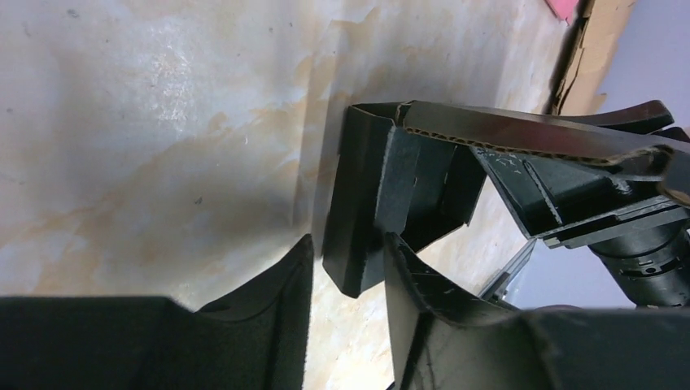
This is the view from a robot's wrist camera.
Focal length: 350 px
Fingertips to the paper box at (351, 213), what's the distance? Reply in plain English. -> Measured from the fingertips, the paper box at (351, 213) is 1.3 cm away.
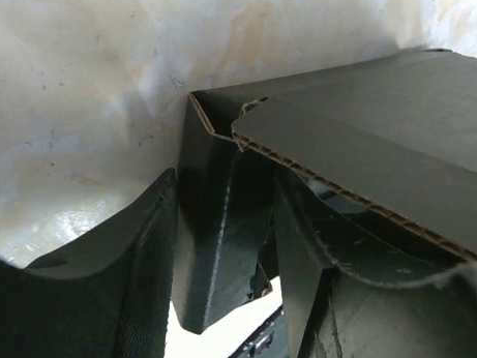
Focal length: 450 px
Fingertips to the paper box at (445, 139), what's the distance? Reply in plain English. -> Measured from the fingertips, the paper box at (445, 139) is 6.7 cm away.
